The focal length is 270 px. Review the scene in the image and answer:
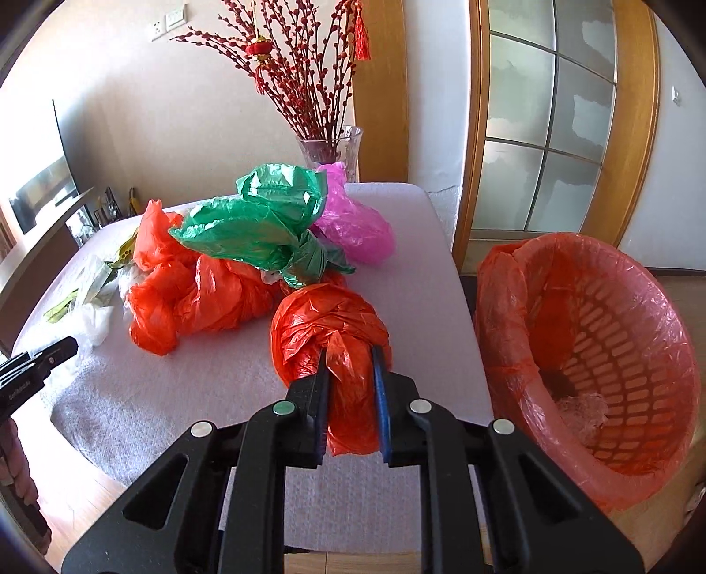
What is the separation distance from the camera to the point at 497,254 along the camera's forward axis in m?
0.219

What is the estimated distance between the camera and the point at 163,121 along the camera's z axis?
2.214ft

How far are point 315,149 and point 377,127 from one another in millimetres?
361

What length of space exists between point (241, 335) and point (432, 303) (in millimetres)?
146

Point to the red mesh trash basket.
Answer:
(591, 353)

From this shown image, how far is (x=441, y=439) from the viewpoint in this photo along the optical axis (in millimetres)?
63

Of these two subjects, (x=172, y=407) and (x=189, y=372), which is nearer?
(x=172, y=407)

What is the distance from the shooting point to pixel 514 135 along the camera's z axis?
3.047 ft

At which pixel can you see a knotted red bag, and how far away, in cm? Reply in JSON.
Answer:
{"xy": [331, 327], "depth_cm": 12.1}

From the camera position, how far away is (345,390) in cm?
10.0

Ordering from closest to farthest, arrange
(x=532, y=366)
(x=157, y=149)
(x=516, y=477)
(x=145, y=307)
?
(x=516, y=477) → (x=532, y=366) → (x=145, y=307) → (x=157, y=149)

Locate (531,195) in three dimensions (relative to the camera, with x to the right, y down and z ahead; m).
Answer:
(0.924, -0.473, 1.133)

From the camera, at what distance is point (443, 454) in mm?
57

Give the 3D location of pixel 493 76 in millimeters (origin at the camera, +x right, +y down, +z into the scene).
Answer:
(579, -865, 753)

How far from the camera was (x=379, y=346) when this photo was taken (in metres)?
0.115

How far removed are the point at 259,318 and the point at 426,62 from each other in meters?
0.820

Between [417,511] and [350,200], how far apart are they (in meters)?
0.212

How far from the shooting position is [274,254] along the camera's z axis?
0.124m
